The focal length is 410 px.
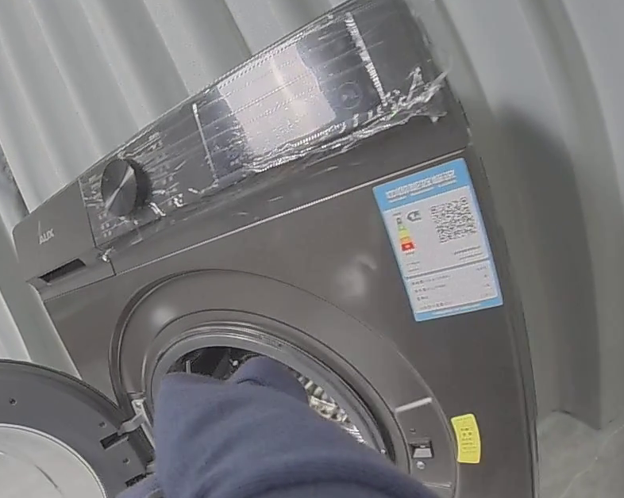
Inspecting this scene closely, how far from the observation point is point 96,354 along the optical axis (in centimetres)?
51.9

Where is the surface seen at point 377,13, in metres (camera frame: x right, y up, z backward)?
(0.051, 0.159, -0.268)

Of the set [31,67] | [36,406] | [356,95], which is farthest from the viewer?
[31,67]

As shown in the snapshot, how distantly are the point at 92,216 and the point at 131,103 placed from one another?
70.6cm

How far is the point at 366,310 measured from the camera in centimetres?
34.4

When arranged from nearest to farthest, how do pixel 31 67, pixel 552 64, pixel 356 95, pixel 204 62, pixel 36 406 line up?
pixel 356 95 < pixel 36 406 < pixel 552 64 < pixel 204 62 < pixel 31 67

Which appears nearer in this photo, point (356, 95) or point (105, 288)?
point (356, 95)

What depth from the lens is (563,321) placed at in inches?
33.35

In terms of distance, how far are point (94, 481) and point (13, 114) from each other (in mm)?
1210

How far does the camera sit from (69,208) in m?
0.437

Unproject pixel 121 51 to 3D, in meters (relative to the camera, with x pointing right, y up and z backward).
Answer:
(-0.450, 0.507, -0.903)

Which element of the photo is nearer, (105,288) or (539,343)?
(105,288)

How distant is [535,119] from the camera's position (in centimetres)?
73.4

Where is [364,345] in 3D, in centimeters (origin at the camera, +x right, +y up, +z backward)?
(4.7, -8.2, -36.0)

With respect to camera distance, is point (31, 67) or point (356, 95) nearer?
point (356, 95)

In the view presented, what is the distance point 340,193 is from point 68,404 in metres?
0.442

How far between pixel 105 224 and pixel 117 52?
2.430 ft

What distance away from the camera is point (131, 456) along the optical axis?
496mm

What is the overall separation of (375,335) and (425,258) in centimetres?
8.3

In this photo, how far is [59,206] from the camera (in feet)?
1.458

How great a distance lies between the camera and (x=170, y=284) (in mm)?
423

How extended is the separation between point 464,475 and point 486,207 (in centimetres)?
24.5

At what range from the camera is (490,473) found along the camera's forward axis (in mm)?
346
